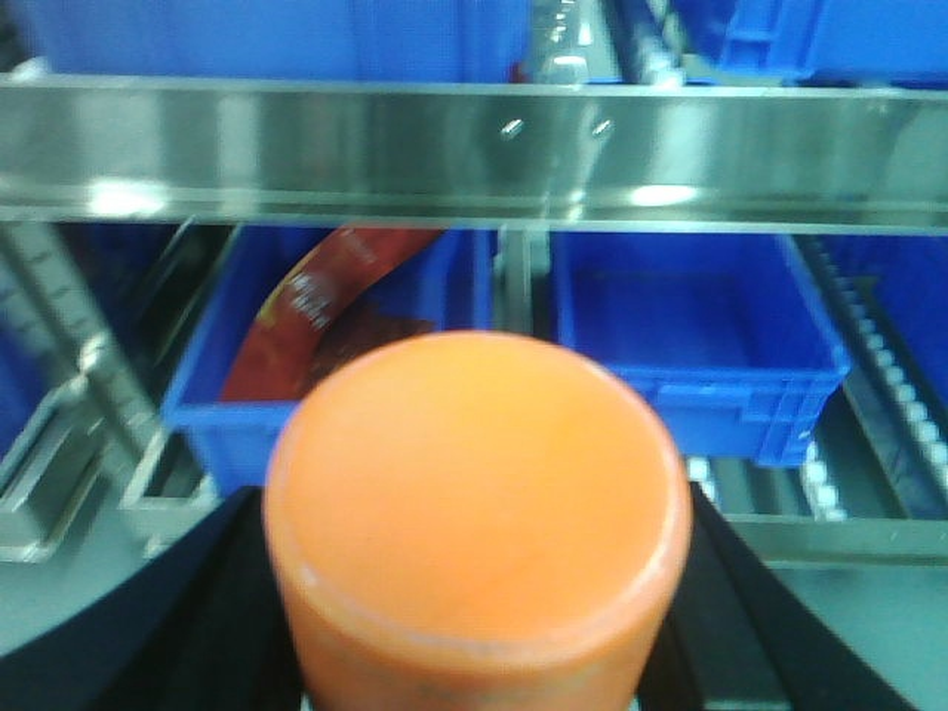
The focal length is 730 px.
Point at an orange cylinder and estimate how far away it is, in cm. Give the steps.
Pixel: (476, 504)
Endpoints: (264, 520), (691, 520)
Apparent size = 691 - 264 = 427 px
Physical size ≈ 4.8 cm
Distance from the camera = focal length × physical size / apparent size = 730 × 4.8 / 427 = 8.2 cm
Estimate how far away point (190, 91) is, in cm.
45.7
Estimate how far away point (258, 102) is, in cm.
46.1
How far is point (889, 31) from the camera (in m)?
0.463
